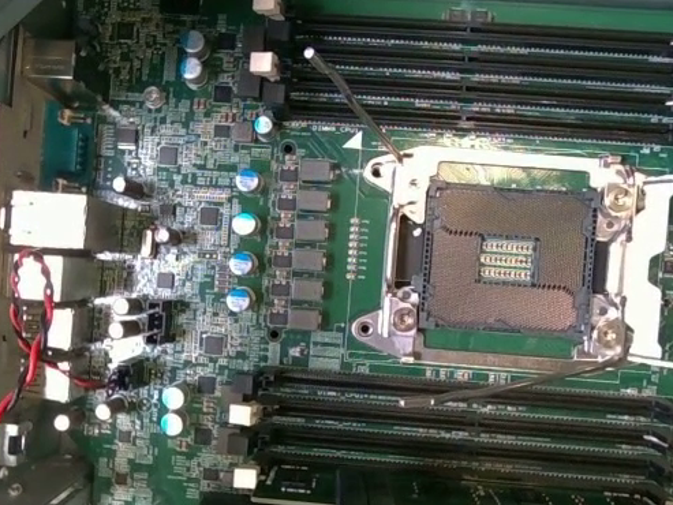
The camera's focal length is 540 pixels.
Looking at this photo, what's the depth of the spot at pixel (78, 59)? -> 17.6 cm or so.
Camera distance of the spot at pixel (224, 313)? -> Roughly 19.3 cm from the viewpoint.
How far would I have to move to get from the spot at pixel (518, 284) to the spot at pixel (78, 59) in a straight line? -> That's roughly 16.6 cm.
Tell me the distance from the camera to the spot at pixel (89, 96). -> The spot at pixel (89, 96) sits about 18.8 cm away.
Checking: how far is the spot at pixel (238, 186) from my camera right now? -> 18.7 cm from the camera.
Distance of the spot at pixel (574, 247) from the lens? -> The spot at pixel (574, 247) sits about 18.9 cm away.
